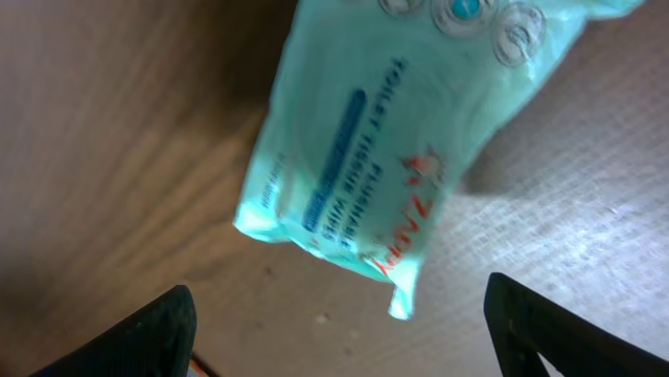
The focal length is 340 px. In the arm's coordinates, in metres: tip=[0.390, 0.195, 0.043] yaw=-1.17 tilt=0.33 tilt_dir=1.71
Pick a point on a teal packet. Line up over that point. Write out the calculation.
Teal packet: at (410, 73)
Going straight down, the gripper lands at: (371, 231)
Error right in the image ≈ 0.014 m
Error up in the image ≈ 0.062 m
Image right, in the arm's axes = (cos(yaw), sin(yaw)) = (cos(-1.17), sin(-1.17)) = (0.390, -0.921)
Image up, in the arm's axes = (-sin(yaw), cos(yaw)) = (0.921, 0.390)
Move = error right × image right + error up × image up = 0.014 × (0.390, -0.921) + 0.062 × (0.921, 0.390) = (0.063, 0.011) m
New position = tip + move = (0.390, 0.195) + (0.063, 0.011) = (0.453, 0.206) m
Distance to move = √(0.063² + 0.011²) = 0.064 m
Already lined up (within 0.02 m)? 0.064 ≥ 0.02, so no
